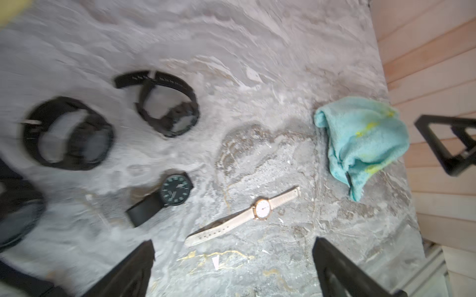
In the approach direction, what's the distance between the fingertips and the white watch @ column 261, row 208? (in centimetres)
Approx. 14.4 centimetres
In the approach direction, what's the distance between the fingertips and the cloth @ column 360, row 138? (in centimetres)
Approx. 21.9 centimetres
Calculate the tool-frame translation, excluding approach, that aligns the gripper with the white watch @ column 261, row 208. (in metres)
Right by 0.047 metres and down by 0.114 metres
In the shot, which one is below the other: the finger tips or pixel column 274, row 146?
The finger tips
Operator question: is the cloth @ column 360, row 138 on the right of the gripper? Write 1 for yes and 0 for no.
1
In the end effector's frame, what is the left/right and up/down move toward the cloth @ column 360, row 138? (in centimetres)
Right by 23.3 centimetres and down by 3.0 centimetres
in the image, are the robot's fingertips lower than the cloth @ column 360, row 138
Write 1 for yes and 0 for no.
1
